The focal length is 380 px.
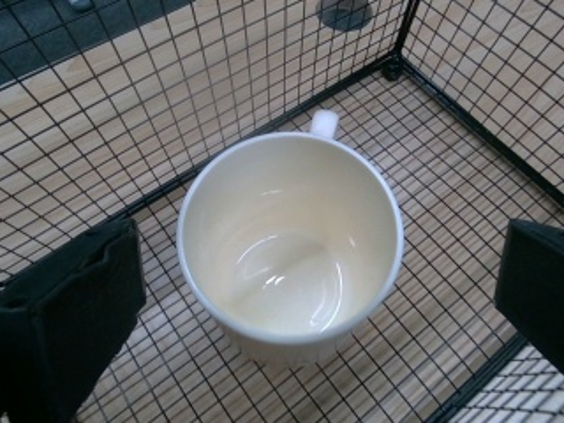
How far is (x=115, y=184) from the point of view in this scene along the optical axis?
0.841 ft

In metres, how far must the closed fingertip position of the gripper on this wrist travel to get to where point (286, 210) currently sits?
0.084

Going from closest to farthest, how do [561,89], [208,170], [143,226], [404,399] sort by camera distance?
[208,170] < [404,399] < [143,226] < [561,89]

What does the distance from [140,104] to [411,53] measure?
0.216 meters

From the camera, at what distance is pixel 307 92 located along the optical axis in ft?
0.914

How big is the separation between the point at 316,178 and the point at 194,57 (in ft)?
0.622

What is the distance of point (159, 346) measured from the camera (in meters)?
0.213

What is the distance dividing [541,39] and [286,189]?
29.0 cm

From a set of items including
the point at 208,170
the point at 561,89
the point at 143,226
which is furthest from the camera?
the point at 561,89

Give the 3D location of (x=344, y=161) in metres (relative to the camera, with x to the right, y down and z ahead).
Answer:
(0.026, -0.021, 0.157)

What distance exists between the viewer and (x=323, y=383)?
0.676 feet

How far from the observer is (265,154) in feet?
0.529

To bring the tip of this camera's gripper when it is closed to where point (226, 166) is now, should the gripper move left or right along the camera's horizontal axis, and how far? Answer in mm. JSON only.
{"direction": "left", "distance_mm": 32}

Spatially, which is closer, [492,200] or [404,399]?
[404,399]

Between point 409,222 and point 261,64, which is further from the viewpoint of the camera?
point 261,64

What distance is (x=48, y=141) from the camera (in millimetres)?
271

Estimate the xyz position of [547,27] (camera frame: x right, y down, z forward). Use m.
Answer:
(0.230, -0.160, 0.328)

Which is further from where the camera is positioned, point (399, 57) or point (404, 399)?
point (399, 57)

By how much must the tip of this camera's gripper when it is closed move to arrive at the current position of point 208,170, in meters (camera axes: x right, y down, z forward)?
(-0.038, -0.024, 0.034)

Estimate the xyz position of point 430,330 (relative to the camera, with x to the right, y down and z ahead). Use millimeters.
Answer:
(85, 68, 219)

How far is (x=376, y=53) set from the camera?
11.65 inches

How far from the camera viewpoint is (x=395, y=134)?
0.275 meters

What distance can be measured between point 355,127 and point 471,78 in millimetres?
92

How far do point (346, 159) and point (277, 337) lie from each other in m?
0.075

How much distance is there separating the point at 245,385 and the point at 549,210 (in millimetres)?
222

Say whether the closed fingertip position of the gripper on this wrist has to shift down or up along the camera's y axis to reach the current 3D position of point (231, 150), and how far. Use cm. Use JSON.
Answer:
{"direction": "up", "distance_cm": 3.2}

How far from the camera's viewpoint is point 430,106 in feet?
0.940
